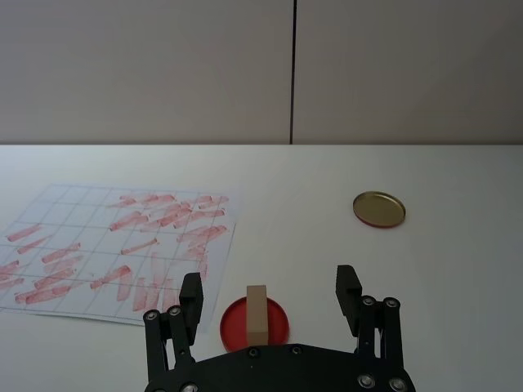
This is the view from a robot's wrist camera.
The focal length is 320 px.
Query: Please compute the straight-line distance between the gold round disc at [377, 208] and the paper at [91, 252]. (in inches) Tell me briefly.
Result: Estimated: 14.6 inches.
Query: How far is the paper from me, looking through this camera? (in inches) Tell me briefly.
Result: It's 15.2 inches away.
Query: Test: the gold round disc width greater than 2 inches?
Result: Yes.
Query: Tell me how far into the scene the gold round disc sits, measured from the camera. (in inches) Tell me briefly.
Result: Estimated at 17.4 inches.
